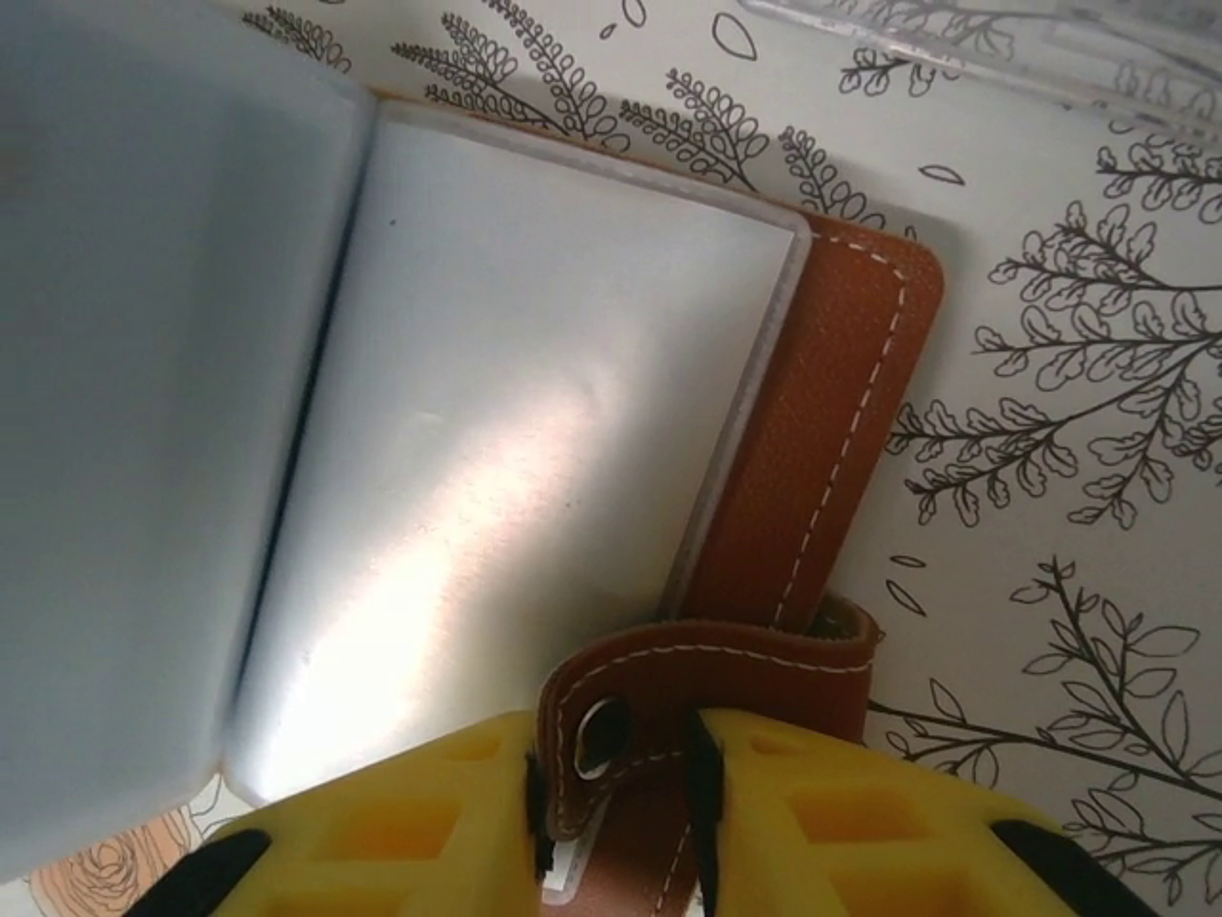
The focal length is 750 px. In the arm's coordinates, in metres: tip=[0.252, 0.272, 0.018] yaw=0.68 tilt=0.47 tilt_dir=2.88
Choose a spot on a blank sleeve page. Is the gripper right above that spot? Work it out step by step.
Blank sleeve page: at (516, 440)
Spot straight below the gripper: (626, 742)
Offset right in the image ≈ -0.009 m
Offset up in the image ≈ 0.038 m
Image right, in the arm's axes = (cos(yaw), sin(yaw)) = (cos(0.68), sin(0.68)) = (0.778, 0.629)
Image up, in the arm's axes = (-sin(yaw), cos(yaw)) = (-0.629, 0.778)
Move = offset right · image right + offset up · image up = -0.009 · (0.778, 0.629) + 0.038 · (-0.629, 0.778) = (-0.031, 0.024) m
Target = tip + move = (0.252, 0.272) + (-0.031, 0.024) = (0.221, 0.296) m
Length of the move = √((-0.031)² + 0.024²) = 0.039 m
Lined up (within 0.02 m)? 0.039 ≥ 0.02, so no
